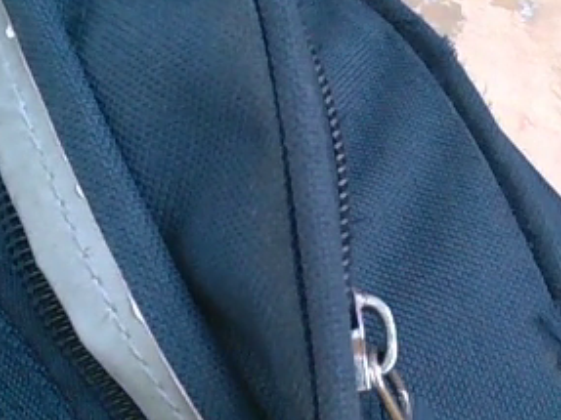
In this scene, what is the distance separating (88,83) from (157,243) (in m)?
0.03

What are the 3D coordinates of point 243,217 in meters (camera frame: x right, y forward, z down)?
(-0.004, 0.095, 0.001)

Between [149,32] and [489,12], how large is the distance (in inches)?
11.98

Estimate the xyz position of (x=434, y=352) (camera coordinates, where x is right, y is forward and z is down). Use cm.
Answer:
(2.3, 11.4, 2.2)

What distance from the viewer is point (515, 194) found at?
0.14 metres

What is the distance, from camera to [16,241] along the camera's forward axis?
0.375ft

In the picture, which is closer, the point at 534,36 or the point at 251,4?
the point at 251,4

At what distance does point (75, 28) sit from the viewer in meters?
0.11

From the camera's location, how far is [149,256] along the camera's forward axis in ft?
0.32

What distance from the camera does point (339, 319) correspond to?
8.2 centimetres

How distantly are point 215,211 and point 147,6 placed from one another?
0.03 meters

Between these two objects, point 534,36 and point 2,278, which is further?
point 534,36

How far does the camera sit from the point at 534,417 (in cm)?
11.5

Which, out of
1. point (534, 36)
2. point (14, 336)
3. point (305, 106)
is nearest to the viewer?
point (305, 106)

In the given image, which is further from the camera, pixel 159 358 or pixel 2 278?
pixel 2 278

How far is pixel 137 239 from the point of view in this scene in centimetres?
9.7

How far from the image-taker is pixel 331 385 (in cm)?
7.9

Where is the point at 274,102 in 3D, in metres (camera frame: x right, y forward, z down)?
(-0.001, 0.094, -0.013)

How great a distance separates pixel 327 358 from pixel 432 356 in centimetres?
3.8

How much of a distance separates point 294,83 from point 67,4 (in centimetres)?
4.2

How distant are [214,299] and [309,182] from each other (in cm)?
2.1

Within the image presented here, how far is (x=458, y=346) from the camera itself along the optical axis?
0.12m

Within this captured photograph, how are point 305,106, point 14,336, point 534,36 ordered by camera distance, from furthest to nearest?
point 534,36, point 14,336, point 305,106
